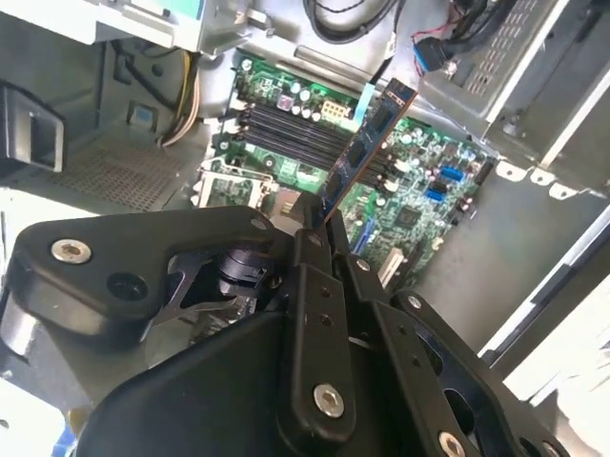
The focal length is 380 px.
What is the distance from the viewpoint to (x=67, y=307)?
64mm

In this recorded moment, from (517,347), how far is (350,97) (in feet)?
0.749

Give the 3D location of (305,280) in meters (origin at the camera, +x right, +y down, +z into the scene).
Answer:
(0.000, 0.013, 0.091)

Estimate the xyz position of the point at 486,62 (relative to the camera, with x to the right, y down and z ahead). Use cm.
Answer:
(11.0, -10.0, 22.5)

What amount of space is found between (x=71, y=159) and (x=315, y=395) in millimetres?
264

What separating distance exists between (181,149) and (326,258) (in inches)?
10.29

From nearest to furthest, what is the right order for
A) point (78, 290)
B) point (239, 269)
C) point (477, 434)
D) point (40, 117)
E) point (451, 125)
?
point (78, 290) < point (477, 434) < point (239, 269) < point (40, 117) < point (451, 125)

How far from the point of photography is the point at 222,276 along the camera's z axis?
0.106m

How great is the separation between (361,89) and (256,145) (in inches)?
4.08

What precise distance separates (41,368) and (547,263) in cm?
29.1

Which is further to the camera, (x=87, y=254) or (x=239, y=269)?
(x=239, y=269)

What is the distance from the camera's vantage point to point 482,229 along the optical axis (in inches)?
13.35

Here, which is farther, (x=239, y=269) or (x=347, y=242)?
(x=347, y=242)

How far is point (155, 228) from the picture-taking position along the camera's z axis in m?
0.087

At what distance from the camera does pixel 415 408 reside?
2.66 inches

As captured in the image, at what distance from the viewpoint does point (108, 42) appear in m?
0.305

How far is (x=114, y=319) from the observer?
6.4 centimetres

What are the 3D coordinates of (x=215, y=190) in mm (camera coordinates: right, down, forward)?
(-85, -36, 364)

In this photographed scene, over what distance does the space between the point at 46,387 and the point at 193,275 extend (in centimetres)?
3.8

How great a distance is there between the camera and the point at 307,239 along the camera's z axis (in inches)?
4.64

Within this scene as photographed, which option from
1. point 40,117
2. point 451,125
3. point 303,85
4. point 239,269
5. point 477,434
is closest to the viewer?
point 477,434

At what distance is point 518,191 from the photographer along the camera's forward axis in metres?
0.309

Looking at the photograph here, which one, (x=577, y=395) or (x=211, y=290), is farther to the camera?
(x=577, y=395)
